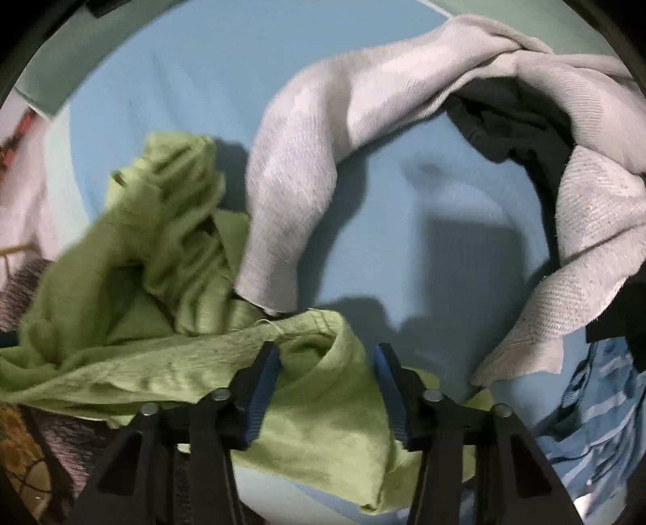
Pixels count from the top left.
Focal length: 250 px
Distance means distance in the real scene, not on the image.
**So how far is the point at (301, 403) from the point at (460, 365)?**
roughly 122 millimeters

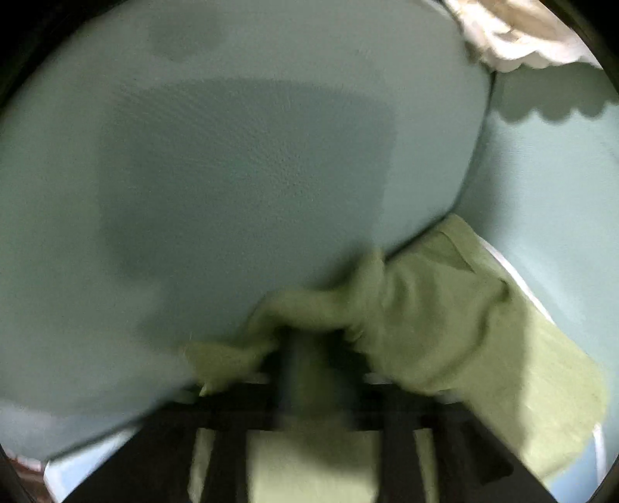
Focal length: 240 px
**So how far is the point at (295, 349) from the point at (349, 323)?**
roughly 31 millimeters

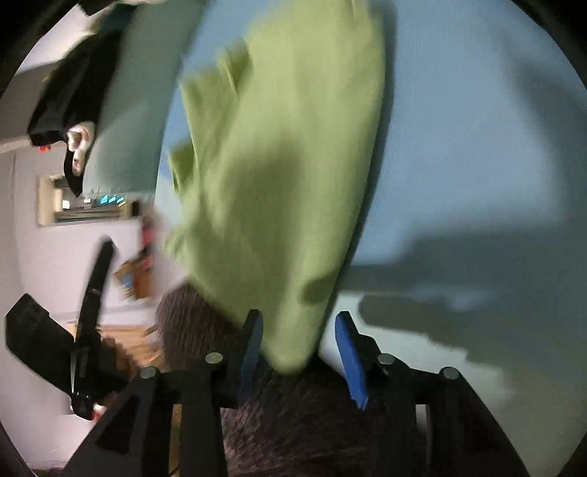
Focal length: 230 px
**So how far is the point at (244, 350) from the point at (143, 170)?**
roughly 481 millimeters

